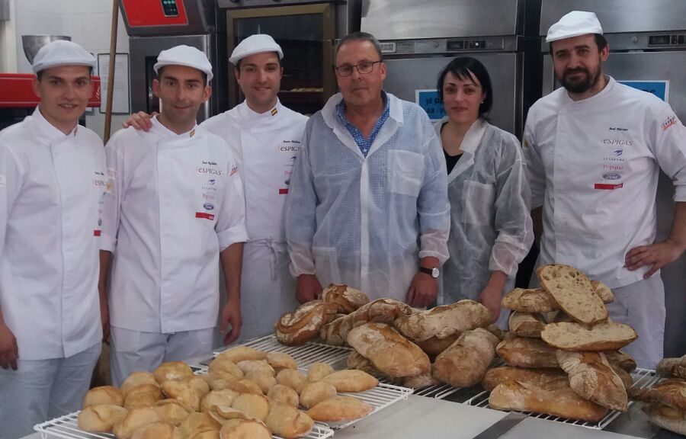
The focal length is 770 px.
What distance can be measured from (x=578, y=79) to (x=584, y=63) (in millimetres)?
57

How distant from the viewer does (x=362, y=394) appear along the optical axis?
1.38 meters

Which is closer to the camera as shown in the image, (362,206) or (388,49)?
(362,206)

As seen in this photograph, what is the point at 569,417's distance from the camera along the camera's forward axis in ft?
4.31

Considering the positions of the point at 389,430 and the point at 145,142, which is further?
the point at 145,142

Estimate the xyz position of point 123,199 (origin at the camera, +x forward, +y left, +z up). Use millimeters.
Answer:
(2527, 718, 66)

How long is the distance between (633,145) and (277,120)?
128 centimetres

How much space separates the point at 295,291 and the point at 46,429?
5.67ft

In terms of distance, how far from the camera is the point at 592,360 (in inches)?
53.4

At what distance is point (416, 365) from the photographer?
4.78 feet

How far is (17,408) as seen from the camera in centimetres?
228

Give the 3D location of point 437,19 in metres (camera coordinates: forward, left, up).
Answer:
(3.33, -0.41, 0.86)

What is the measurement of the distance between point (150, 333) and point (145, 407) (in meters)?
1.34

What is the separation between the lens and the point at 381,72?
2623 millimetres

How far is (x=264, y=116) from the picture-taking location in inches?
113

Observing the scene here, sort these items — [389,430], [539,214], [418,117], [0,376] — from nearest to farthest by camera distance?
[389,430], [0,376], [418,117], [539,214]

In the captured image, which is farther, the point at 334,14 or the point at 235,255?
the point at 334,14

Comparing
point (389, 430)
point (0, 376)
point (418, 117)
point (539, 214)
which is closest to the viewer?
point (389, 430)

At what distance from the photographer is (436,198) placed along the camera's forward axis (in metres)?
2.63

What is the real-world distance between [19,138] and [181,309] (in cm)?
72

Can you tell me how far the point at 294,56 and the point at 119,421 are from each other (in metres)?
2.82

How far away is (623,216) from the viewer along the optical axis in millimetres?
2705

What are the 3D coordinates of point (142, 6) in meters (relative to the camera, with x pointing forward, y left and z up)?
(4.20, 1.09, 1.16)
